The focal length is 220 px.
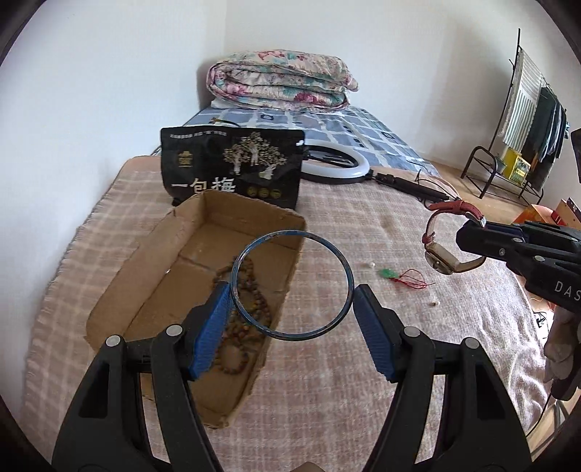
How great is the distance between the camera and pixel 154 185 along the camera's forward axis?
1.349ft

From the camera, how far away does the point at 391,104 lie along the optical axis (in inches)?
55.34

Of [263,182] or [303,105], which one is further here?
[303,105]

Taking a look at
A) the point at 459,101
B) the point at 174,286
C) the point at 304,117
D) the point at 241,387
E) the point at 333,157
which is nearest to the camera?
the point at 241,387

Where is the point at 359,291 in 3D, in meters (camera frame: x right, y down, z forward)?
(0.034, 0.031, 0.107)

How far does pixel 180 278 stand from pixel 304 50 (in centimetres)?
153.8

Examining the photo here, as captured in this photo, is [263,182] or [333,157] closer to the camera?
[263,182]

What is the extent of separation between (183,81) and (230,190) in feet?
2.335

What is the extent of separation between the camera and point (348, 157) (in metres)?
0.609

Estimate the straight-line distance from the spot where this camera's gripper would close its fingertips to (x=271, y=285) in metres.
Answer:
0.151

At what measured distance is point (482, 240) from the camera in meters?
0.112

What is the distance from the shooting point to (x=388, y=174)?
0.517m

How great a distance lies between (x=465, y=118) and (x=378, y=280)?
6.991 feet

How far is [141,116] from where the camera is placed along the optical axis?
18.58 inches

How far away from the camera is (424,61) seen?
111.5cm

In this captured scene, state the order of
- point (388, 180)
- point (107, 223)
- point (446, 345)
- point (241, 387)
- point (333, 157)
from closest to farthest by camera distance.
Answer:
point (446, 345), point (241, 387), point (107, 223), point (388, 180), point (333, 157)

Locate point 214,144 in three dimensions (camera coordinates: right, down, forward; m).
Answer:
(-0.119, -0.130, 0.314)

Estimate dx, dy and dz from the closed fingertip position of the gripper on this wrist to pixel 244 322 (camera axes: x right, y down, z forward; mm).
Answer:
(-52, 69, 98)

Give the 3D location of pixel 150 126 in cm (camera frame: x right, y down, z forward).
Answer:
(-43.6, -31.8, 53.8)

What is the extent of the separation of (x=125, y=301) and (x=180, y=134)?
0.254 meters

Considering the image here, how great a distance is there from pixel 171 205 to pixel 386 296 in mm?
392

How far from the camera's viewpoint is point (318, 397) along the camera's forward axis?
0.183 meters

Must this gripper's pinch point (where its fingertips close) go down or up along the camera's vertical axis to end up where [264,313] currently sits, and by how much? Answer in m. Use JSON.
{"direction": "down", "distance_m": 0.063}

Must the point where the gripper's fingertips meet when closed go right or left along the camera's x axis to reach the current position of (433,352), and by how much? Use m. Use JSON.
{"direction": "right", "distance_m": 0.050}

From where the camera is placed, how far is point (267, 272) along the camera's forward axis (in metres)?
0.289

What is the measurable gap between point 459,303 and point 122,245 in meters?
0.556
